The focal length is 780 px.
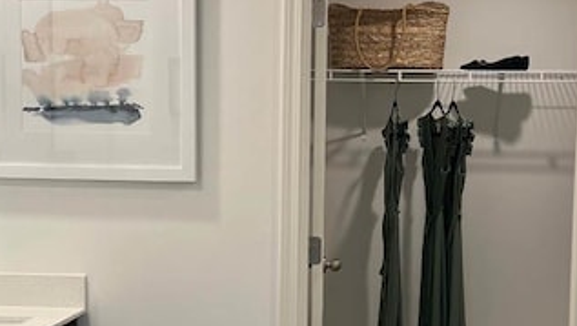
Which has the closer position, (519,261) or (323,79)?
(323,79)

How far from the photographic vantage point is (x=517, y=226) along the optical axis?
3.62m

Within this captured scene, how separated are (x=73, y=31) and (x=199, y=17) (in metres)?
0.40

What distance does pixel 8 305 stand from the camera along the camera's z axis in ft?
8.43

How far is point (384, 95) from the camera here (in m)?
3.67

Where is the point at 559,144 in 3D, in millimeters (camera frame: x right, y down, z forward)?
(1254, -84, 3565)

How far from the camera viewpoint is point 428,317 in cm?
350

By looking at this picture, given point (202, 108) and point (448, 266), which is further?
point (448, 266)

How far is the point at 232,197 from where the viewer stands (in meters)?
2.46

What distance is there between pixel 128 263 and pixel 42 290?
290 mm

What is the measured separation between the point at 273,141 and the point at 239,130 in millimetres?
113

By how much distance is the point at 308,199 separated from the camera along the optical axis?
2.51 meters

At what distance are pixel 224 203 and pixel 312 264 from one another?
357mm

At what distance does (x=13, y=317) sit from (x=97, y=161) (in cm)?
55

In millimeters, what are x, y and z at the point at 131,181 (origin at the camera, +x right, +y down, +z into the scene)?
(-489, 57, 2485)

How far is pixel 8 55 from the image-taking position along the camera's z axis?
252 centimetres

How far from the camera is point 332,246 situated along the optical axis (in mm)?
3746

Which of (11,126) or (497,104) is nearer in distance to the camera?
(11,126)

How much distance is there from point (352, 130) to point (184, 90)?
1402 mm

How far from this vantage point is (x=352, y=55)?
3.32m

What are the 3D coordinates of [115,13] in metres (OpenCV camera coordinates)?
(-0.53, -0.46, 2.46)
